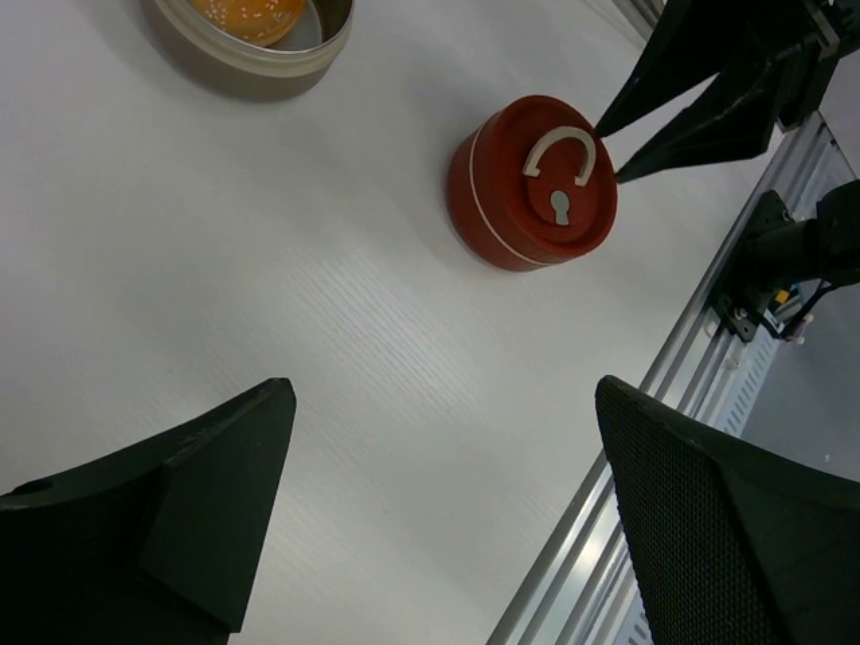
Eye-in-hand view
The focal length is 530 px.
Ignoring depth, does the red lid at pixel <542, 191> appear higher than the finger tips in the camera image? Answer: Yes
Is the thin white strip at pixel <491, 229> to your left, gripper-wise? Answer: No
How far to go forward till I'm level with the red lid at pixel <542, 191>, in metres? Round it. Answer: Approx. 0.21 m
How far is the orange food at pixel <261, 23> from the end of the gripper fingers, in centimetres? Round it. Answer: Approx. 25 cm
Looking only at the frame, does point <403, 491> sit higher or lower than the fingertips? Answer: Lower
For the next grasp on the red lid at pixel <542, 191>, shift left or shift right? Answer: Right
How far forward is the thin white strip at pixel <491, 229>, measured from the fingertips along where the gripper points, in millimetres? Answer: Approx. 196 mm
